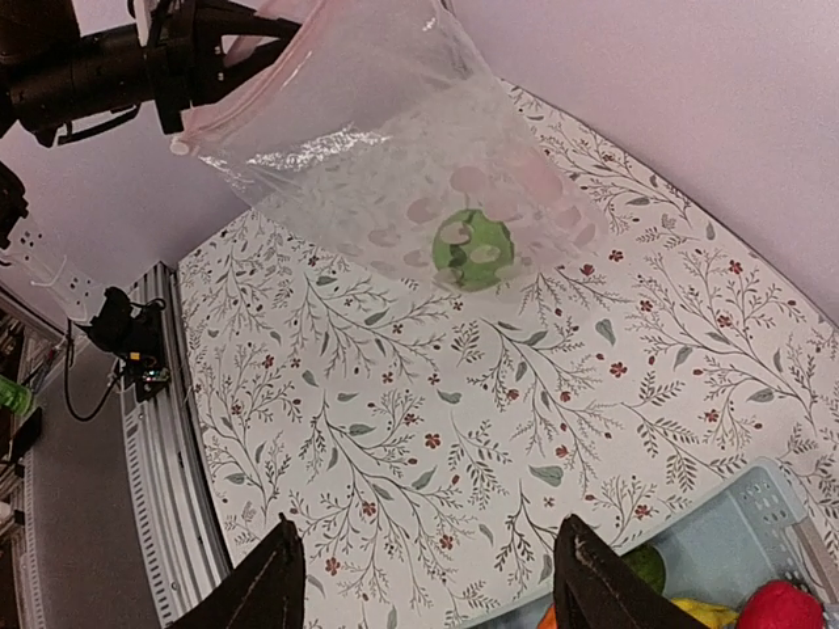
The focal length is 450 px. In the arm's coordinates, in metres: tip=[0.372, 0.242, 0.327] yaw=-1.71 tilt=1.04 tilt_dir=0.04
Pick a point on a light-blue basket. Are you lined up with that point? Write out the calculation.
Light-blue basket: at (747, 536)
Going straight down, the gripper lands at: (533, 556)
Offset right in the image ≈ 0.199 m
Offset up in the image ≈ -0.022 m (as if seen from straight overhead; perspective puts the point's pixel above the landing spot)
Image right, in the arm's axes = (cos(yaw), sin(yaw)) = (cos(-1.71), sin(-1.71)) = (-0.139, -0.990)
Image up, in the arm's axes = (-sin(yaw), cos(yaw)) = (0.990, -0.139)
Move = offset right × image right + offset up × image up = 0.199 × (-0.139, -0.990) + (-0.022) × (0.990, -0.139) = (-0.049, -0.194) m
Target = tip + move = (0.372, 0.242) + (-0.049, -0.194) = (0.323, 0.048) m
Distance to move = √((-0.049)² + (-0.194)²) = 0.200 m
Lined up (within 0.02 m)? 0.200 ≥ 0.02, so no
